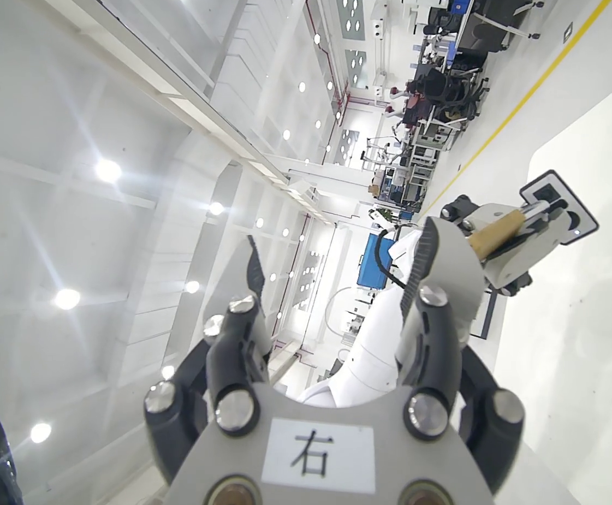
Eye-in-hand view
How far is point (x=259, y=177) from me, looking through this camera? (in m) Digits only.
4.61
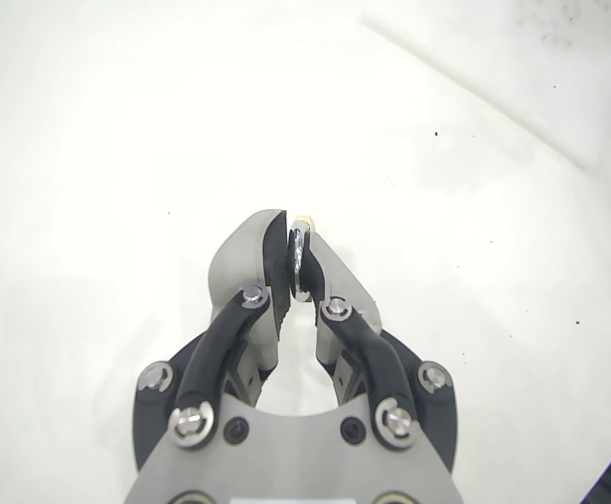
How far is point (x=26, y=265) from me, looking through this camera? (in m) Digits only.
0.17
